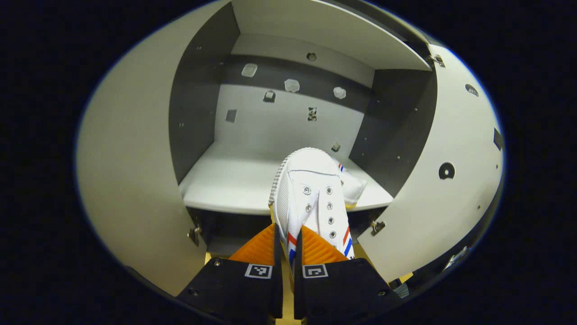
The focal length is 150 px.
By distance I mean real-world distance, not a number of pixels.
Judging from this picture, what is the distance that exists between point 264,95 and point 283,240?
14.77 inches

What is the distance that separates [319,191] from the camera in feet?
0.527

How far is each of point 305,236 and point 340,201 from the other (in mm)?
73

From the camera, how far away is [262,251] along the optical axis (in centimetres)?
8.7

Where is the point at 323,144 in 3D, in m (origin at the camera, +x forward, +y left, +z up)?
(0.476, -0.121, 0.074)

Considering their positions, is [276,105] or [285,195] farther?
[276,105]

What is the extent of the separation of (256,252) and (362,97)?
530mm

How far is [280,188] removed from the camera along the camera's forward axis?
0.151 metres

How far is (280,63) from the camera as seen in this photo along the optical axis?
30.2 cm

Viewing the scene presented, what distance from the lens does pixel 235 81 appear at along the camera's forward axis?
308 millimetres

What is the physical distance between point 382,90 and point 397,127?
16.0 cm

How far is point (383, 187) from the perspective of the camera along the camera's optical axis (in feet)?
1.125

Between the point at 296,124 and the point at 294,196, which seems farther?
the point at 296,124

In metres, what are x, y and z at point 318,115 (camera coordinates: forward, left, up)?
(0.413, -0.093, 0.167)

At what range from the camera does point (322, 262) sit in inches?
2.86

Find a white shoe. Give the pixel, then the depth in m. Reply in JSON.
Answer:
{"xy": [311, 189], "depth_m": 0.158}

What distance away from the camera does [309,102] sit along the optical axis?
385 millimetres

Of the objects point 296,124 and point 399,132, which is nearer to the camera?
point 399,132
